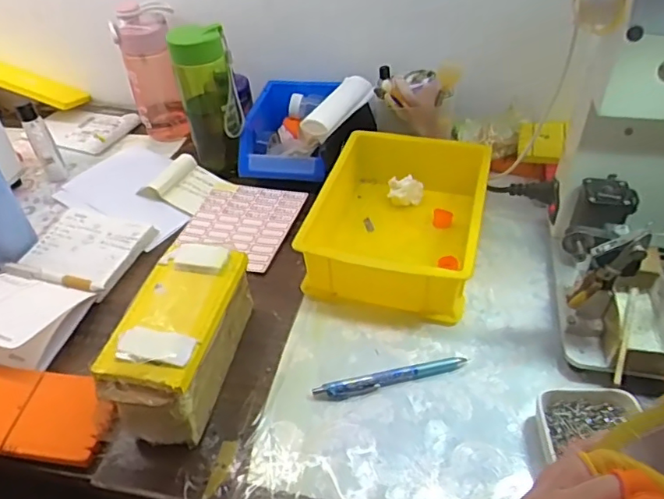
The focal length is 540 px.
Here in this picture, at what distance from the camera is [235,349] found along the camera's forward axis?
1.738 ft

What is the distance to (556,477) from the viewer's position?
261mm

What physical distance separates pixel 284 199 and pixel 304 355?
245 millimetres

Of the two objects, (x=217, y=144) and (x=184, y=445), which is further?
(x=217, y=144)

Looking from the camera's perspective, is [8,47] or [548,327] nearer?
[548,327]

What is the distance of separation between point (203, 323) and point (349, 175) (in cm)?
30.4

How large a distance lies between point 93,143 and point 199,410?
0.54 m

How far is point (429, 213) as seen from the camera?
2.154 ft

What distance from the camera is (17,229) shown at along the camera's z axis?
0.65 meters

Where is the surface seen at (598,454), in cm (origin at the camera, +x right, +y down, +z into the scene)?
(12.5, 9.6, 25.6)

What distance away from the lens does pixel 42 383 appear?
1.684 ft

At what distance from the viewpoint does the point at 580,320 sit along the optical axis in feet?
1.62

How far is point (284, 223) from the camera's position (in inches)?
26.18

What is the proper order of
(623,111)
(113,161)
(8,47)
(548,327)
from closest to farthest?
(548,327) < (623,111) < (113,161) < (8,47)

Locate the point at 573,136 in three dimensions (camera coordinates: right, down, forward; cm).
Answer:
(24.3, -11.4, 54.7)

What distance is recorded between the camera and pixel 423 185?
2.203 ft

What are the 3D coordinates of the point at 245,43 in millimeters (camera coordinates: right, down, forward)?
(-125, -298, 786)

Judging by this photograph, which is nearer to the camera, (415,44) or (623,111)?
(623,111)

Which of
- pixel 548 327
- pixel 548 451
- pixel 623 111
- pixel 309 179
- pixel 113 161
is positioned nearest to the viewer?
pixel 548 451

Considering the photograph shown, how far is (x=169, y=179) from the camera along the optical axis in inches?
29.01

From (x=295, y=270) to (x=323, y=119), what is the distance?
0.643 feet

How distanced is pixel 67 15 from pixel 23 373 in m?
0.60

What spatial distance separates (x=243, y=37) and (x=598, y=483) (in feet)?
2.38
